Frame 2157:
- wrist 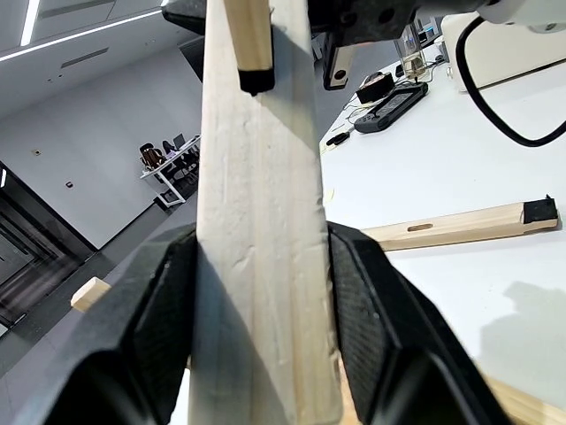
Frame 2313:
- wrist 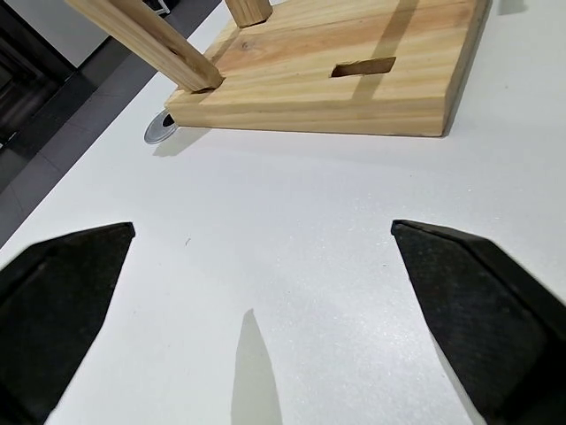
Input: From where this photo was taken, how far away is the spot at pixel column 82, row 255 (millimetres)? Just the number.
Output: 74
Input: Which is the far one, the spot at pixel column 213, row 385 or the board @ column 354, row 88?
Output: board @ column 354, row 88
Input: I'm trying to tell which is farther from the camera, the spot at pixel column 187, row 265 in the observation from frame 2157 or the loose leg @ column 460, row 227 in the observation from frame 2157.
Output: loose leg @ column 460, row 227 in the observation from frame 2157
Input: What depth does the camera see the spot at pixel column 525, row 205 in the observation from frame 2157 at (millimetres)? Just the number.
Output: 301
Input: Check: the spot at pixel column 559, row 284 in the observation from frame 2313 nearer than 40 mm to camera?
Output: No.
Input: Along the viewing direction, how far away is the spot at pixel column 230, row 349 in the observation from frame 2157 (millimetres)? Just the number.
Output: 71
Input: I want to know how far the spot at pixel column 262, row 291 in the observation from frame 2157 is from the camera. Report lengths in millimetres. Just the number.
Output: 75
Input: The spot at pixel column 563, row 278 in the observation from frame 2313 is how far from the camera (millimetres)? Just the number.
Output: 96
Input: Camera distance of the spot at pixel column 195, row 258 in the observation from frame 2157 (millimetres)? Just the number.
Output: 78
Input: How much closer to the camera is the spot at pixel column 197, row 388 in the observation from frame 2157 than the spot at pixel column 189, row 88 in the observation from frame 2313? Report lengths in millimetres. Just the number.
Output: 181
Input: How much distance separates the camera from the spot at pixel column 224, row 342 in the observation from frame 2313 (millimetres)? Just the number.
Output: 143
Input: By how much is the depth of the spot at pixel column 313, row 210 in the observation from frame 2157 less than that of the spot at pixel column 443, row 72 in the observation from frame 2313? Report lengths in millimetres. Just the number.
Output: 54
